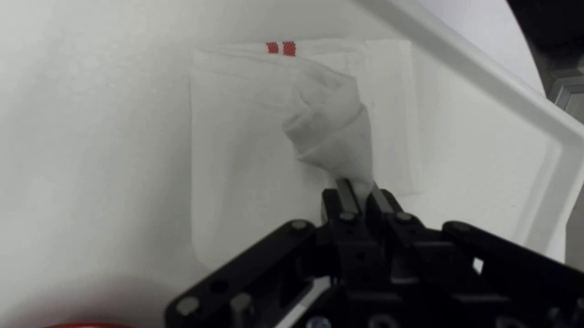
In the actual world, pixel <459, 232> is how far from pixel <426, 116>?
My estimate is 21.9 centimetres.
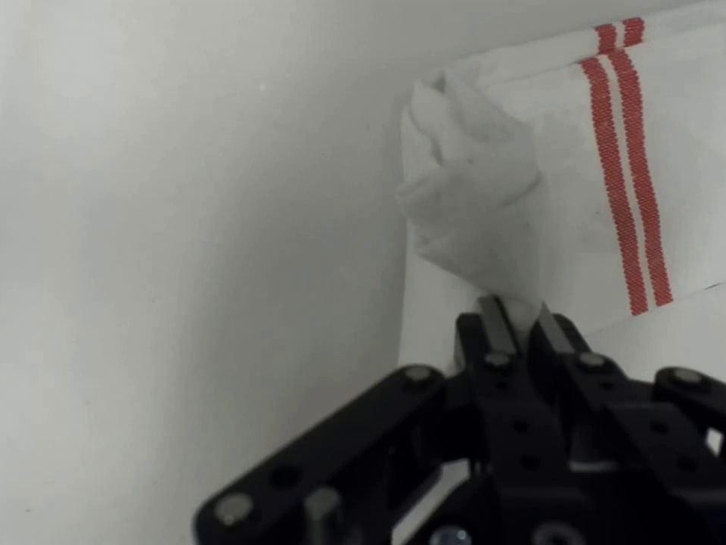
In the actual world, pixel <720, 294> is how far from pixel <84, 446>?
My estimate is 32.0 centimetres.
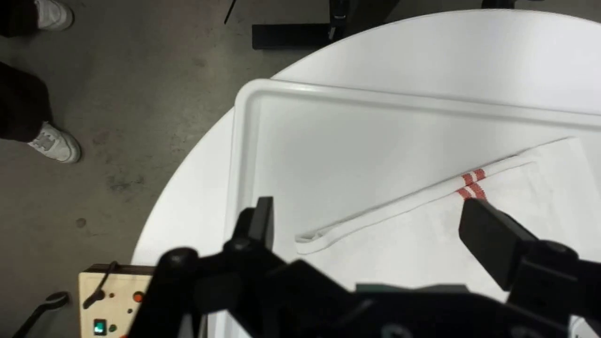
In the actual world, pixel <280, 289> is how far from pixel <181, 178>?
My estimate is 37.7 centimetres.
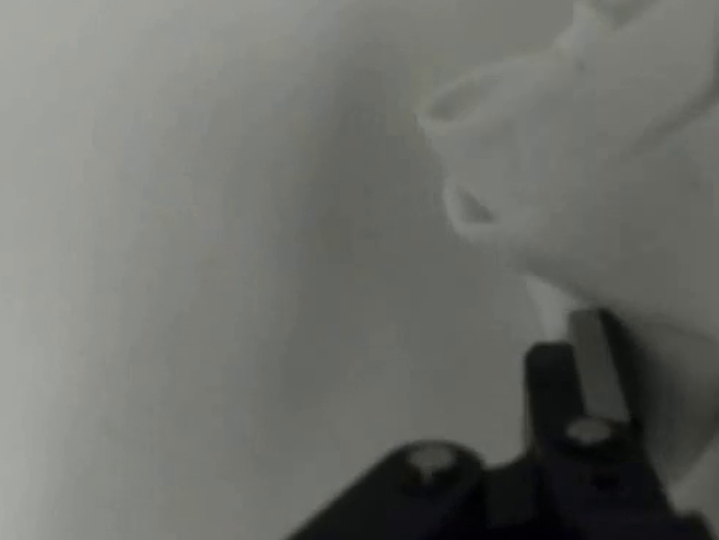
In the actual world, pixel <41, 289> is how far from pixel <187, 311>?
My estimate is 2.2 centimetres.
